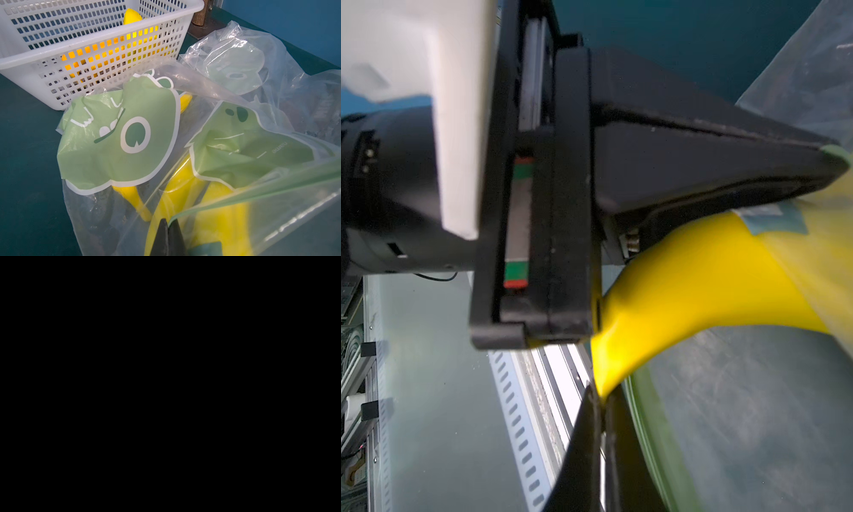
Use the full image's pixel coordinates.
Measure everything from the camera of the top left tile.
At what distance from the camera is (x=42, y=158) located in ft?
0.643

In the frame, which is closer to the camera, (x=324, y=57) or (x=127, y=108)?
(x=127, y=108)

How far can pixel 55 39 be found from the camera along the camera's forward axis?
33.7cm

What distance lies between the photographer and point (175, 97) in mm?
181

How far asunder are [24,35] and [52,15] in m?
0.070

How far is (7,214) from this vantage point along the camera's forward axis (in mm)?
159

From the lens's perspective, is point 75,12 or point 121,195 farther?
point 75,12

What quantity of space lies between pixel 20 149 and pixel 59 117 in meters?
0.065

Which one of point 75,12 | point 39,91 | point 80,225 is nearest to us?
point 80,225

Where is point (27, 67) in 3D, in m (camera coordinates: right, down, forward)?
(-0.164, -0.064, 0.164)

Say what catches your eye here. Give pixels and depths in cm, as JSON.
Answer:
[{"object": "bag", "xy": [102, 210], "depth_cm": 16.4}]

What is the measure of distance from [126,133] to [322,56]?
1.830 ft

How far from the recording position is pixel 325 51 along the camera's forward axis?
40.2cm

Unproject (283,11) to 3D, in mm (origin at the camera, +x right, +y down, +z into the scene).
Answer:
(335, -321, 439)

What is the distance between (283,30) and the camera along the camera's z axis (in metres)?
0.451

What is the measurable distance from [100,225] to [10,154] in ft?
0.535

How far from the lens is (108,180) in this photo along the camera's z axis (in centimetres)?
16.4

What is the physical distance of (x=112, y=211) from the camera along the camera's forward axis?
0.166 meters
